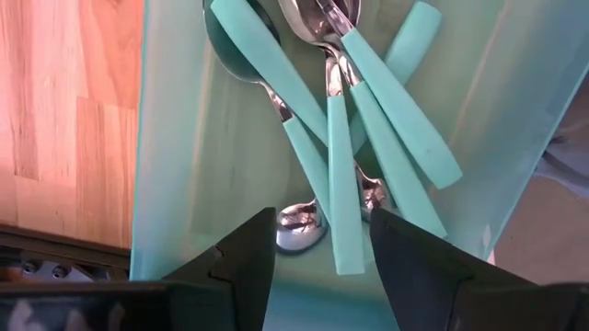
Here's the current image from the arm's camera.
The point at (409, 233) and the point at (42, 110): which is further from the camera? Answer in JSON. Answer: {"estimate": "point at (42, 110)"}
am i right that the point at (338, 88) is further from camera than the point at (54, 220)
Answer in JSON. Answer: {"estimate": false}
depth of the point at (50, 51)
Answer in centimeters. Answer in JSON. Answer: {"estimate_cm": 18.7}
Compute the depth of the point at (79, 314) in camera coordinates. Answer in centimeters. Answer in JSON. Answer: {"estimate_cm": 3.6}
